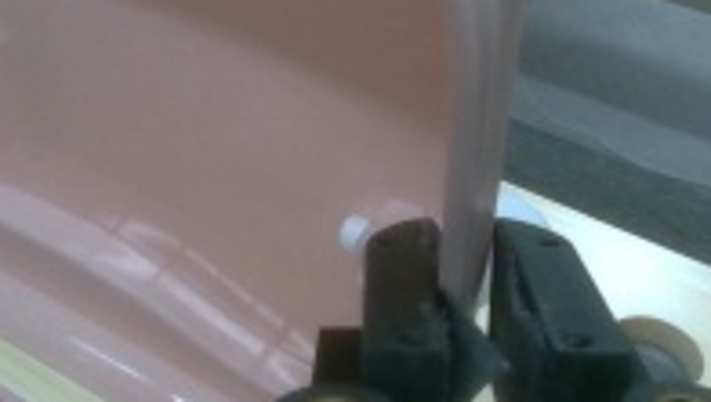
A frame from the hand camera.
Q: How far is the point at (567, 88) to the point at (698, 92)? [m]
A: About 0.30 m.
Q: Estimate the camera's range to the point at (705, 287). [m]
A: About 0.43 m.
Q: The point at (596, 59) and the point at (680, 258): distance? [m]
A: About 1.48 m.
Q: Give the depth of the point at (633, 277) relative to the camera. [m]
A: About 0.43 m.
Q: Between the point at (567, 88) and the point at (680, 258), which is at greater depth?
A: The point at (567, 88).
